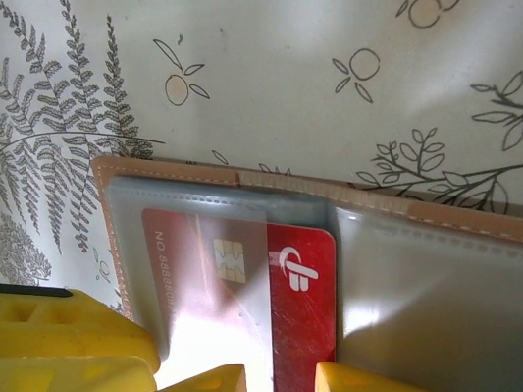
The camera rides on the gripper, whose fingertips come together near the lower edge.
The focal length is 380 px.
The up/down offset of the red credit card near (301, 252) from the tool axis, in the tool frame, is 3 centimeters up.
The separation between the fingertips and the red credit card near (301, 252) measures 3 centimeters.
